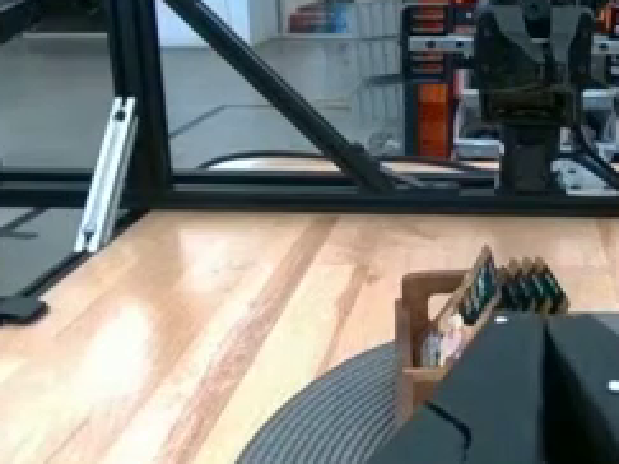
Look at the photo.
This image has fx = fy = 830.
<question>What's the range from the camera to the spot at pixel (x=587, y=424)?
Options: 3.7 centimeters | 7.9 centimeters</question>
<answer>7.9 centimeters</answer>
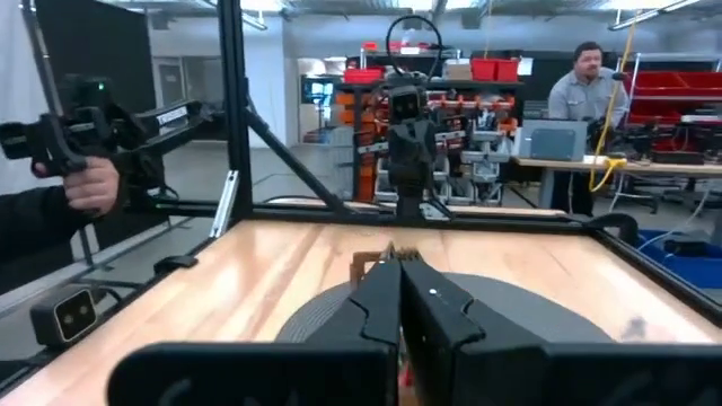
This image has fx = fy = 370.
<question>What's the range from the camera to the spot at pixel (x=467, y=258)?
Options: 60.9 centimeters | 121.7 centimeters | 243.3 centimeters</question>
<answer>60.9 centimeters</answer>
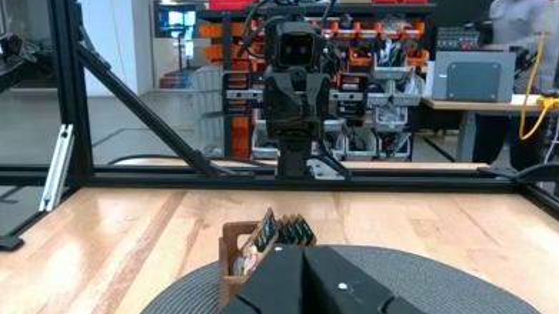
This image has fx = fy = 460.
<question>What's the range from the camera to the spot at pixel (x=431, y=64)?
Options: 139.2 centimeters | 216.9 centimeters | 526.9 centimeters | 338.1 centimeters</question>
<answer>216.9 centimeters</answer>
